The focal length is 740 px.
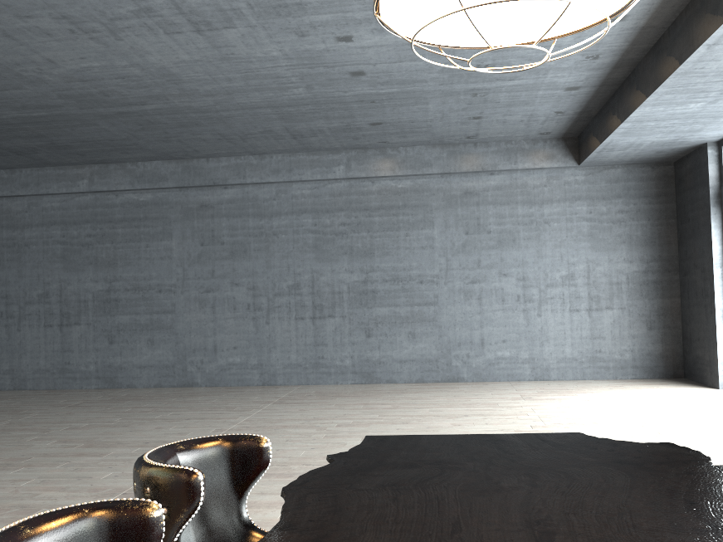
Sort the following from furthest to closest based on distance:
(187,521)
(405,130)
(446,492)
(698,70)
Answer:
1. (405,130)
2. (698,70)
3. (446,492)
4. (187,521)

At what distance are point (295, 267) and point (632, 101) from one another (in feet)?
22.1

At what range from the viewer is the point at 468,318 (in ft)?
44.0

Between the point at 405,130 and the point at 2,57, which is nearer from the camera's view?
the point at 2,57

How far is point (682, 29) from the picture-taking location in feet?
24.6

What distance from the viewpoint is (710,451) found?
694 cm

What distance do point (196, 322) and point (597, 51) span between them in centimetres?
869

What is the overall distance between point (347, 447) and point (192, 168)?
7.98m

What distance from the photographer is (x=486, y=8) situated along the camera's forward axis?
2006 mm

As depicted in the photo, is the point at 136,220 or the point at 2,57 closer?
the point at 2,57

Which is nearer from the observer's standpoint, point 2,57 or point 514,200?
point 2,57

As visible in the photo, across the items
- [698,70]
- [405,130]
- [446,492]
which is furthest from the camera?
[405,130]

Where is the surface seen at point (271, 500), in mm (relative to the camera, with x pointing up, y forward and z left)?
(-1757, 5617, 694)

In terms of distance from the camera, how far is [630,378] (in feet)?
42.9

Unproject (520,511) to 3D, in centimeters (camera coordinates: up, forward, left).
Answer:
(-63, 194, -42)

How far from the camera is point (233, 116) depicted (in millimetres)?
10975

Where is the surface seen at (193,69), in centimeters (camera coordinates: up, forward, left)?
(240, 876, 200)

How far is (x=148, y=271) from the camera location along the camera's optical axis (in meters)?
14.1

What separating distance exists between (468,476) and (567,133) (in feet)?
37.5

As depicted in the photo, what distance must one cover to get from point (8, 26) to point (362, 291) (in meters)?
7.81

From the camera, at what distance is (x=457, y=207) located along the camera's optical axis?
13532 mm

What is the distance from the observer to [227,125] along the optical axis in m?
11.5

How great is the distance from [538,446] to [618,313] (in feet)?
36.4
